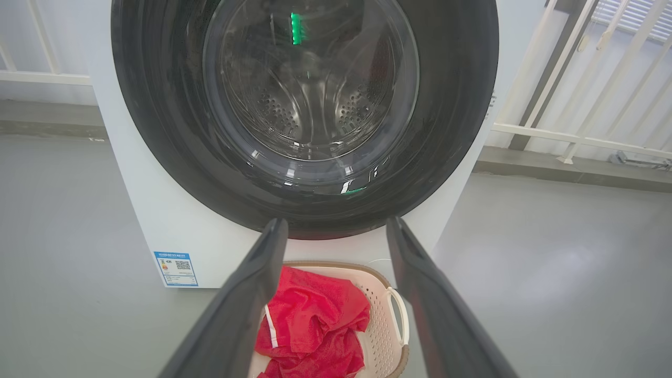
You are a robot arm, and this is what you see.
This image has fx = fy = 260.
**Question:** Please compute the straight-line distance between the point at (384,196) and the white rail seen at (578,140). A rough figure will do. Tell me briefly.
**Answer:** They're about 165 centimeters apart.

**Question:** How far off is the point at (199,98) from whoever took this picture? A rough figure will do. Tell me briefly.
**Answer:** Maybe 38 centimeters.

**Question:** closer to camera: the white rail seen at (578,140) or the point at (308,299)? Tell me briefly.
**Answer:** The point at (308,299), by the look of it.

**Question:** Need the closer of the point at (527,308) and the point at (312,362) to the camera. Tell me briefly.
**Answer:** The point at (312,362) is nearer the lens.

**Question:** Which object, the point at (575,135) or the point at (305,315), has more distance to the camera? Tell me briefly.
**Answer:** It would be the point at (575,135).

